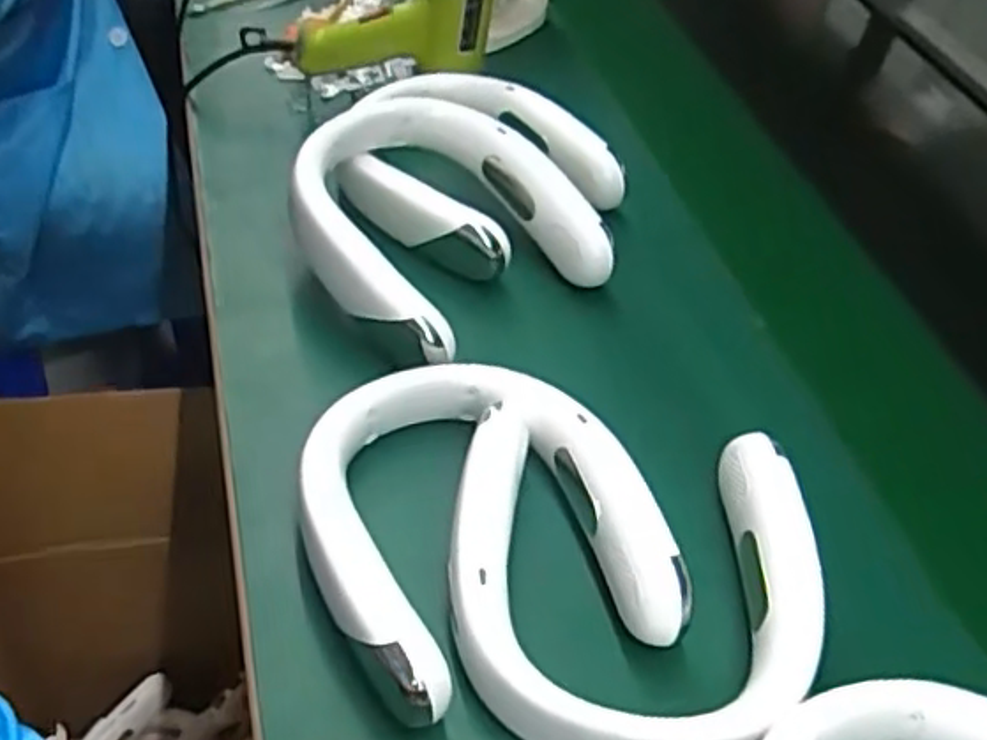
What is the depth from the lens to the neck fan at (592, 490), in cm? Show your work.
Opposite edges: (313, 581), (642, 475)
Real size across the line of sight ~ 19.6 cm
Apparent size = sqrt((642 - 313)**2 + (581 - 475)**2) = 346 px
Focal length ~ 990 px
Distance from the camera = focal length * real size / apparent size = 990 * 19.6 / 346 = 56.1 cm
